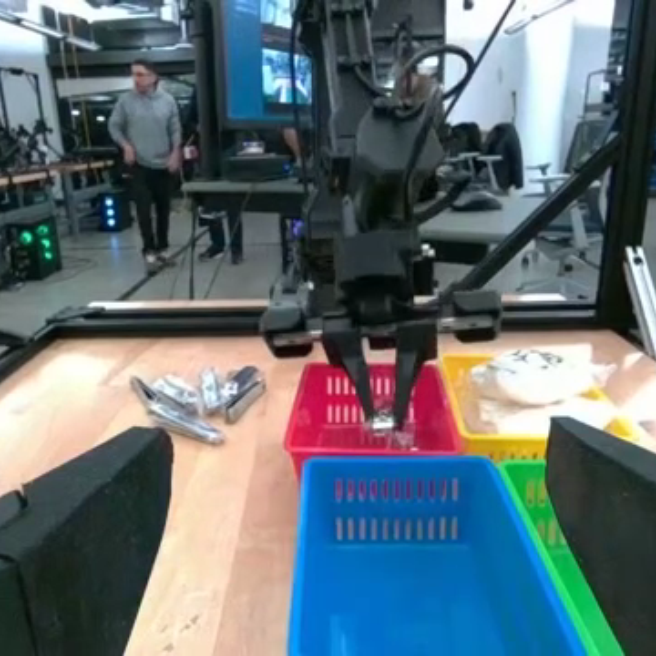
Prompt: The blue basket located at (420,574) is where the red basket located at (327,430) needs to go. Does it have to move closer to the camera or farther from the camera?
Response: closer

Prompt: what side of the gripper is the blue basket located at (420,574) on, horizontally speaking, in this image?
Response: right

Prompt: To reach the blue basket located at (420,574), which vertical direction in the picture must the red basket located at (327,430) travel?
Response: down

